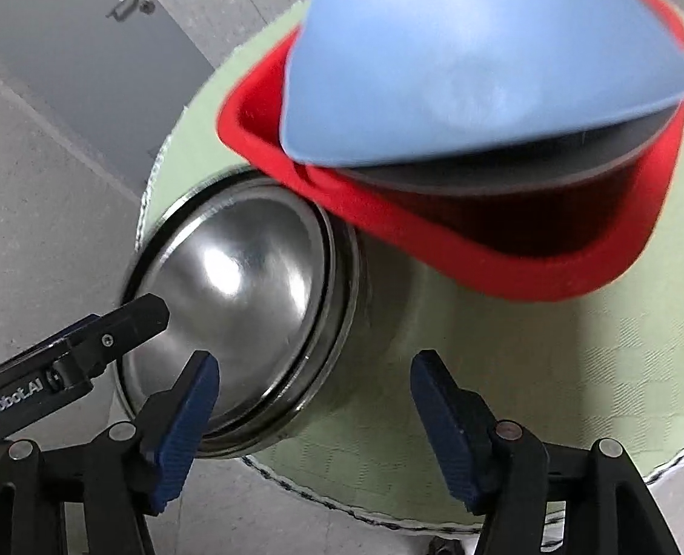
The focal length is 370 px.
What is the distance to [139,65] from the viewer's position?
3.367ft

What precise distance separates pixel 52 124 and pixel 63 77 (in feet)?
1.111

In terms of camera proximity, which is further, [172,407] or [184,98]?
[184,98]

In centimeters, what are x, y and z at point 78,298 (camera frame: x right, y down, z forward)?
(-121.5, 10.7, 141.7)

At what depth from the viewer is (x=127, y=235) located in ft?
5.591

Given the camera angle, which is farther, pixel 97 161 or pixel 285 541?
pixel 97 161

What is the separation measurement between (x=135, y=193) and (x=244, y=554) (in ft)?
5.930

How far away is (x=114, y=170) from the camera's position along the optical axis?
5.177ft

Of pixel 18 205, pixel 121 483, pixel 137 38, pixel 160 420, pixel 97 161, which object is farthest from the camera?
pixel 97 161

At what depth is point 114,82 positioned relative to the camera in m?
1.076

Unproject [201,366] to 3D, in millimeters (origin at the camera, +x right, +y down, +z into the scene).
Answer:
(-40, 26, 100)

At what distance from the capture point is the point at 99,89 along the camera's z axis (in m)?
1.098

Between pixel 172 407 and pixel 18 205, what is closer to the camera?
pixel 172 407

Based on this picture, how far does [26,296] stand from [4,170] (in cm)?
55.8

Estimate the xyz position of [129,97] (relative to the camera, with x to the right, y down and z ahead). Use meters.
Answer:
(-0.818, -0.702, 1.161)

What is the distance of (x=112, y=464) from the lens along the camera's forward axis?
0.194 feet

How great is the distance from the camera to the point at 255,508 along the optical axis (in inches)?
45.07

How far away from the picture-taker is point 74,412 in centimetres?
128.8

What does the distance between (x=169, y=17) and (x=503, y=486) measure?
1297 mm

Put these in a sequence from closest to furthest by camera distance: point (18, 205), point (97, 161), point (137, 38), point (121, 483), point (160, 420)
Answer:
point (121, 483), point (160, 420), point (137, 38), point (18, 205), point (97, 161)

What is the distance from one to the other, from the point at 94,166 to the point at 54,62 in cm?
63.9

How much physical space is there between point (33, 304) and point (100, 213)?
0.572 m

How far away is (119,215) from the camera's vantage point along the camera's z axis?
5.432 ft
